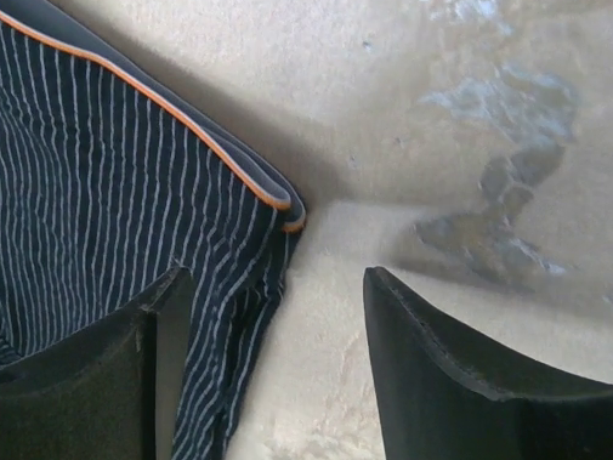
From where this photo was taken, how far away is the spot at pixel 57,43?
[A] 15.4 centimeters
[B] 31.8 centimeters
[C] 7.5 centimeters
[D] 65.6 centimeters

A

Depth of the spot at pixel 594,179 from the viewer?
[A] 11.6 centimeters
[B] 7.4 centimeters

A

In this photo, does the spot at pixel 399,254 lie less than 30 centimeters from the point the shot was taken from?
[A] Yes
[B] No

A

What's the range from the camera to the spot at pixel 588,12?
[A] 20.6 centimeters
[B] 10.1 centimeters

B

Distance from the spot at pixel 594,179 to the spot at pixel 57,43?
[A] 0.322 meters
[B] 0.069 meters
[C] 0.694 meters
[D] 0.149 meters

D

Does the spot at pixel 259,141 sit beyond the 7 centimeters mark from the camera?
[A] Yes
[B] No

A

